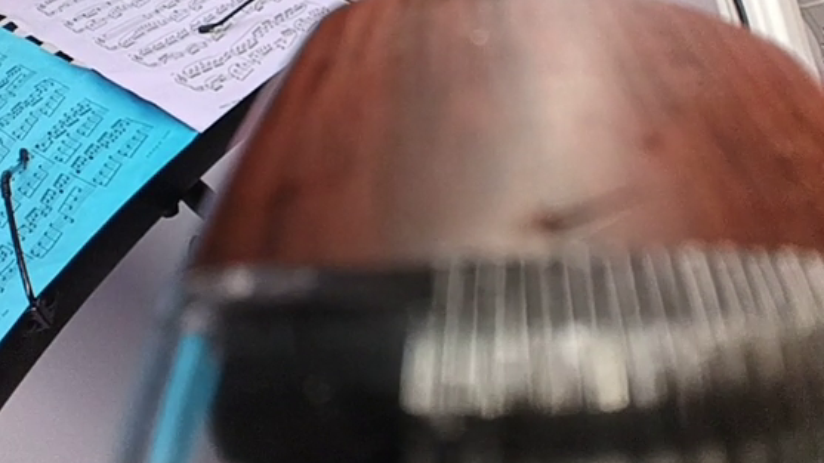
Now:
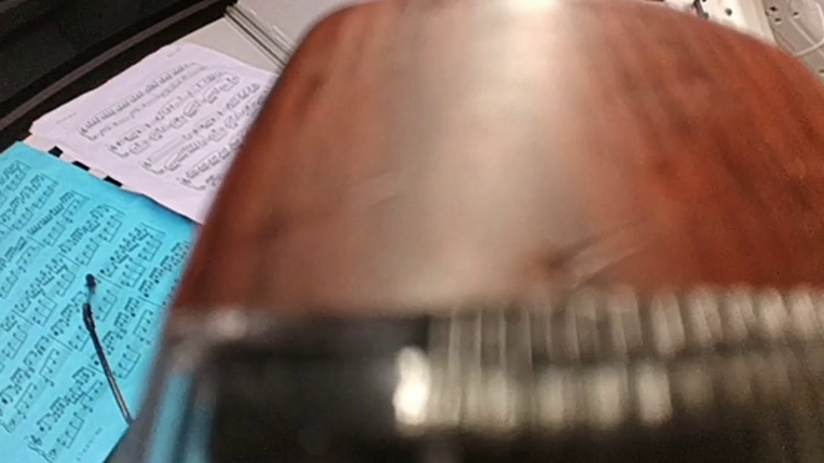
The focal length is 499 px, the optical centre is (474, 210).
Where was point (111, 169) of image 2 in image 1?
[64, 44]
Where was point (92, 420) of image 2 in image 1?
[1, 301]
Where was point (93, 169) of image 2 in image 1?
[46, 43]
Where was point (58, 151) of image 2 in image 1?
[13, 26]
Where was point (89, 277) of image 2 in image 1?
[23, 151]
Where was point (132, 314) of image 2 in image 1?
[60, 190]
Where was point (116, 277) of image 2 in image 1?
[50, 152]
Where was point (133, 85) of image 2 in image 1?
out of view
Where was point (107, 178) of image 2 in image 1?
[58, 52]
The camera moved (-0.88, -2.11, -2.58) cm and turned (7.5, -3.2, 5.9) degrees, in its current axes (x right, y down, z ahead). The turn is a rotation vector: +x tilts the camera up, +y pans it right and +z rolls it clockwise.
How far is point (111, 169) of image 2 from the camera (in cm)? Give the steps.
Same point in image 1: (64, 44)
Lens distortion: too large to triangulate
Depth: about 30.9 cm
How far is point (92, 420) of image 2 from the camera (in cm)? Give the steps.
Same point in image 1: (1, 301)
Lens distortion: too large to triangulate
Depth: about 18.0 cm
